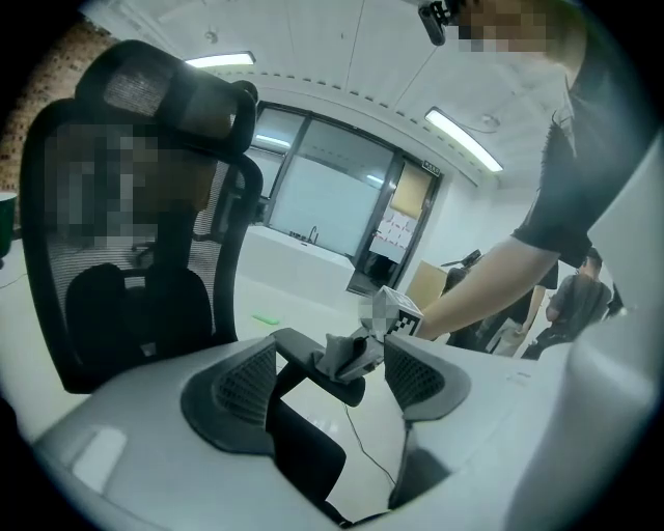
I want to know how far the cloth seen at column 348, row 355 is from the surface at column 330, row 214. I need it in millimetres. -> 2532
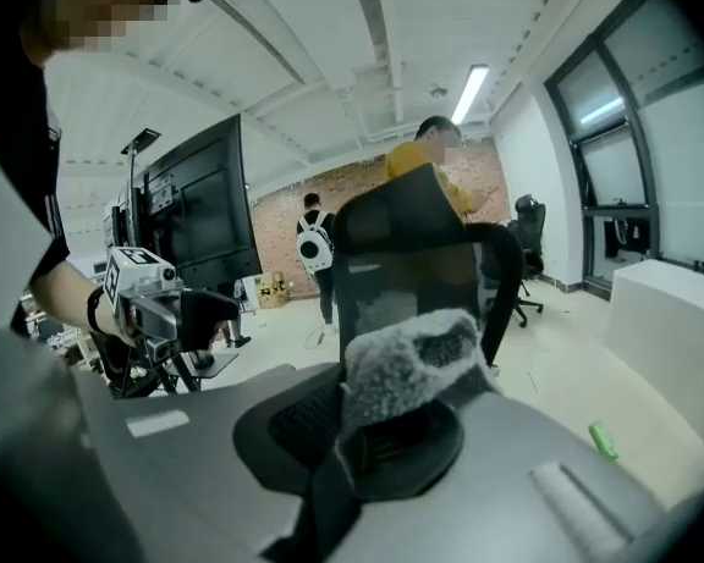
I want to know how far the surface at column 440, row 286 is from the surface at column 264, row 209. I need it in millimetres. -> 4320
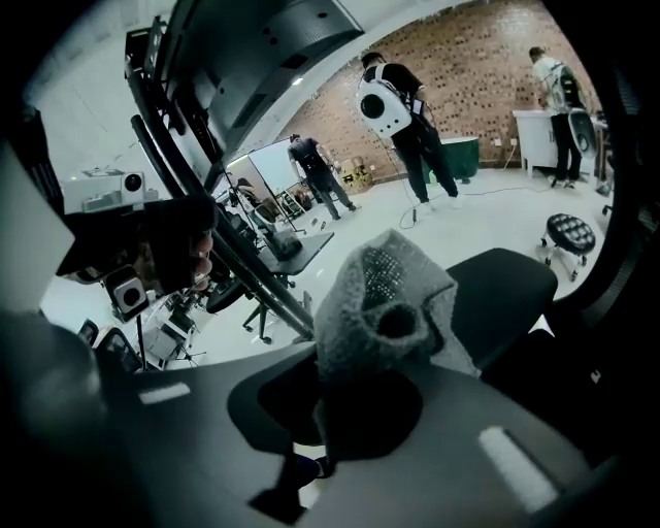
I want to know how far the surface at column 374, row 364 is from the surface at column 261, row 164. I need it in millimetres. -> 3194
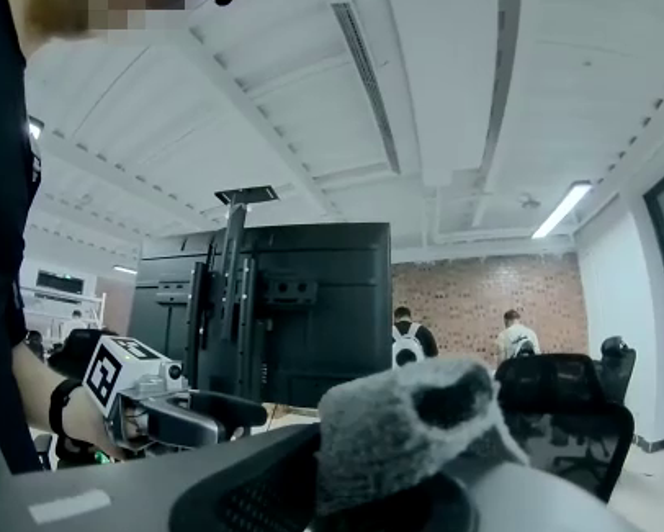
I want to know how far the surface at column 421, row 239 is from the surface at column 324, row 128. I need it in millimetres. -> 2283
